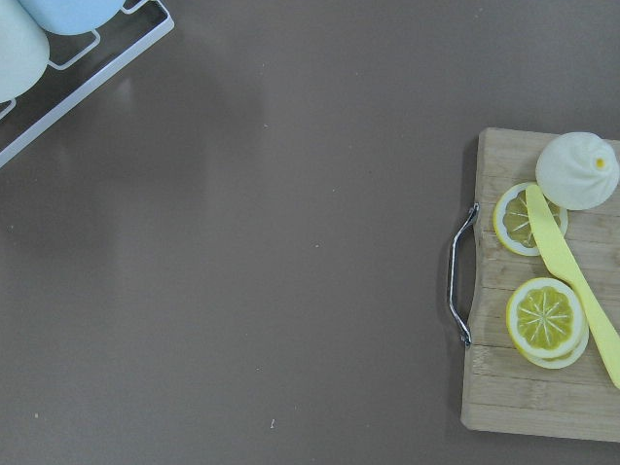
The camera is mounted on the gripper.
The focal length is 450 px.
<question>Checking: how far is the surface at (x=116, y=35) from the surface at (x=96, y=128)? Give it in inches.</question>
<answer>roughly 3.1 inches</answer>
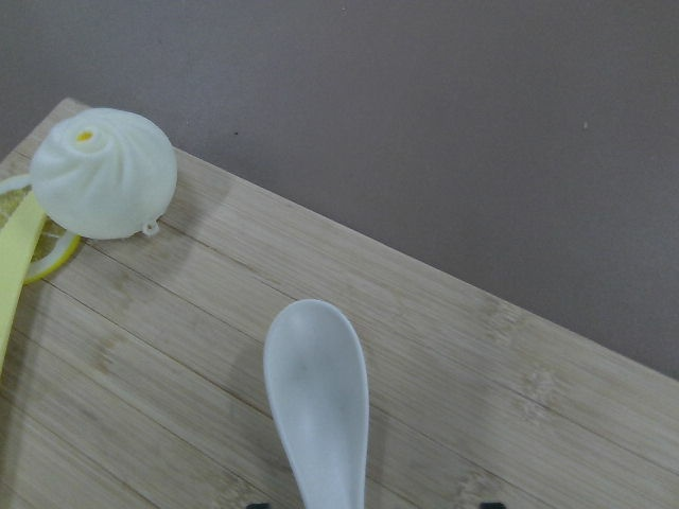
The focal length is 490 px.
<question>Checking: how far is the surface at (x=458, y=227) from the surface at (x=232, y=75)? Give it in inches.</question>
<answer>roughly 6.2 inches</answer>
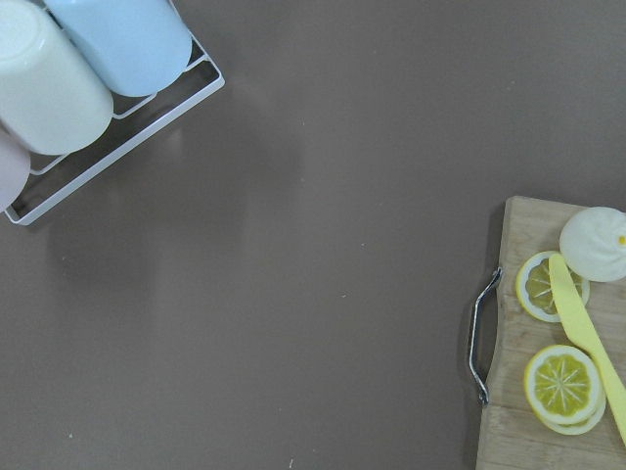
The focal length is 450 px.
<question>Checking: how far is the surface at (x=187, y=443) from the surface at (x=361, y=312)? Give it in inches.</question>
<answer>roughly 7.0 inches</answer>
